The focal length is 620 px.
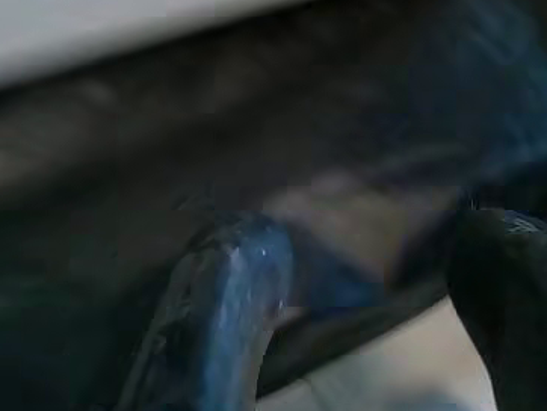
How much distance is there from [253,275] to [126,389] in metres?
0.02

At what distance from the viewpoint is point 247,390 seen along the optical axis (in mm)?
72

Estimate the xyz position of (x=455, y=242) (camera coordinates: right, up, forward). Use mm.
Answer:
(30, -6, 100)

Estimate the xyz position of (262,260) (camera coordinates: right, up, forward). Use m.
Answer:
(-0.001, -0.008, 0.086)

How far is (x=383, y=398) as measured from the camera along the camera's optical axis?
859 mm

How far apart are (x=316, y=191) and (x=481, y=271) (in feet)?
0.22

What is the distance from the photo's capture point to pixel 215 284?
0.07 metres

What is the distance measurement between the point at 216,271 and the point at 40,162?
0.09m

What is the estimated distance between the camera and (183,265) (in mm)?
81

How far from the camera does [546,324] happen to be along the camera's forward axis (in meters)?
0.07

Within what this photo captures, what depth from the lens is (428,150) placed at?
0.528ft

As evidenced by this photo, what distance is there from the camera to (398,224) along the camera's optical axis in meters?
0.15

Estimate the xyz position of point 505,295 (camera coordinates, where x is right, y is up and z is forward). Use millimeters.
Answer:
(31, -12, 81)

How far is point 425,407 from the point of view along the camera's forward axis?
0.85 metres

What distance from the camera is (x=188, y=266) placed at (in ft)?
0.26
